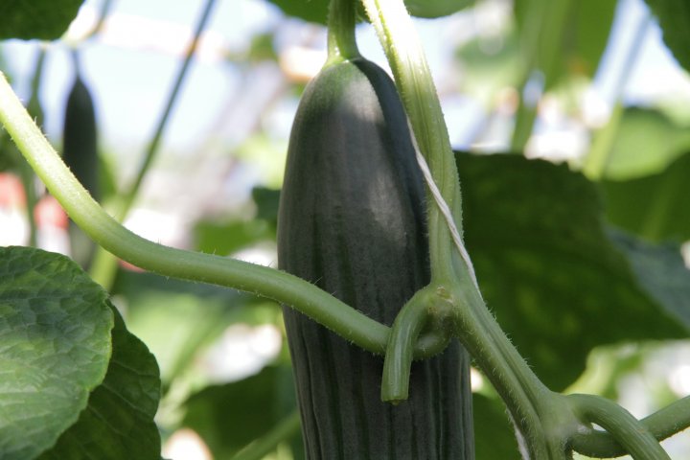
Prompt: 0.3 feet wide hole, the dark green cucumber located at <80, 137> pass or not
Response: yes

